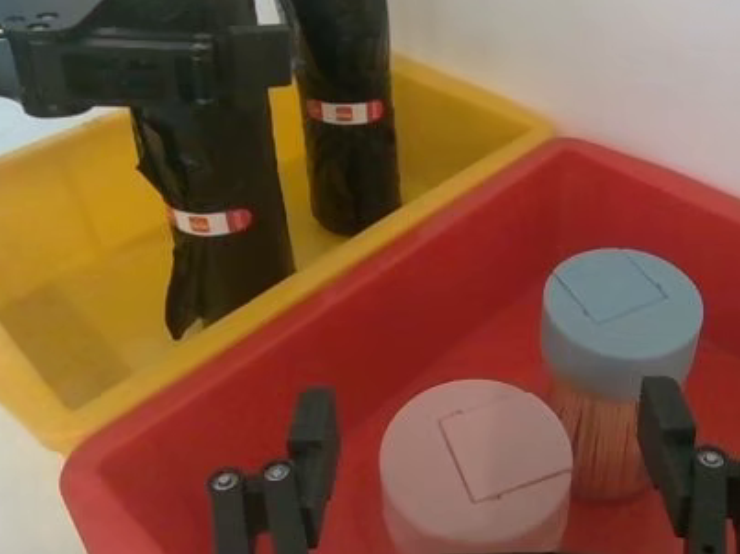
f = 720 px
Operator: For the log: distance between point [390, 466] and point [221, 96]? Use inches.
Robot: My estimate is 4.8 inches.
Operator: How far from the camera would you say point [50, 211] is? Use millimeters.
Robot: 357 millimeters from the camera.
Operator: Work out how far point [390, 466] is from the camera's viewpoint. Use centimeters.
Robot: It's 18.5 centimeters away.
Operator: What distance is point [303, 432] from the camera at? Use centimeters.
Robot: Looks like 16.1 centimeters.
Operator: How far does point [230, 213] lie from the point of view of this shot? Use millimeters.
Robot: The depth is 275 millimeters.
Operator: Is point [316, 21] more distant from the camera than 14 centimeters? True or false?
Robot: true
